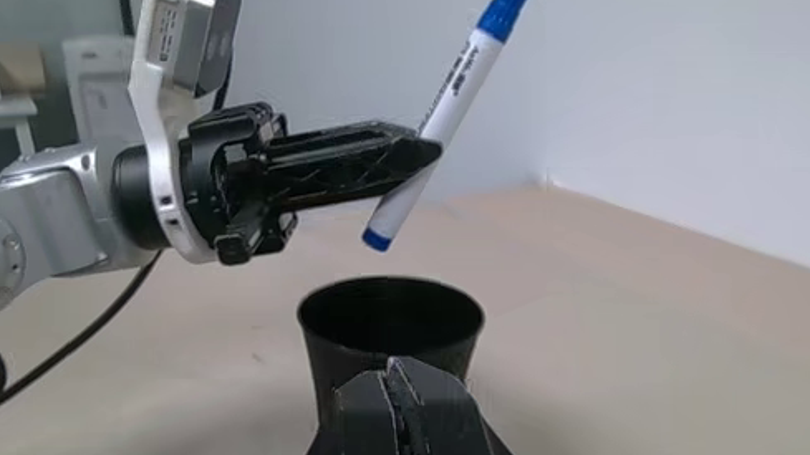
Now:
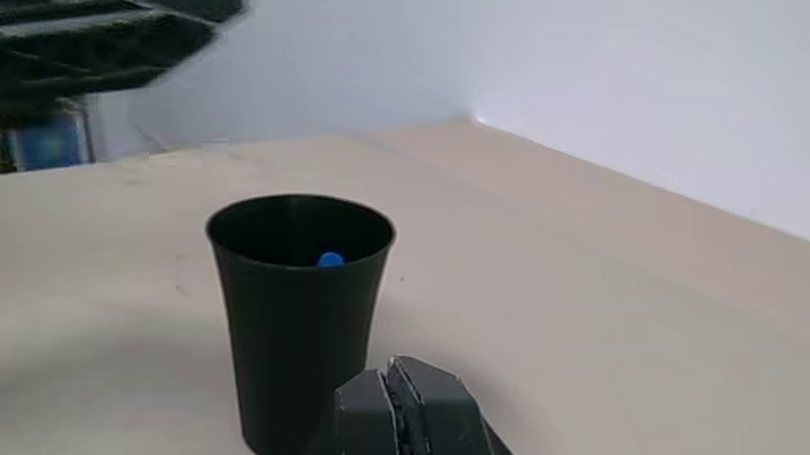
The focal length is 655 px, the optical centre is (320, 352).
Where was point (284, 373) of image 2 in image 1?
hidden
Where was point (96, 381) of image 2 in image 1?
out of view
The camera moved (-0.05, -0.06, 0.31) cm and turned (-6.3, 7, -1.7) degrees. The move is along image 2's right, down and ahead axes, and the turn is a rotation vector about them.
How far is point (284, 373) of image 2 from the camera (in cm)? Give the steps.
Same point in image 1: hidden, so can't triangulate
Estimated depth ≈ 28.0 cm
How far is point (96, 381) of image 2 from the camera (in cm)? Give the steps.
Same point in image 1: out of view, so can't triangulate
Estimated depth ≈ 36.7 cm
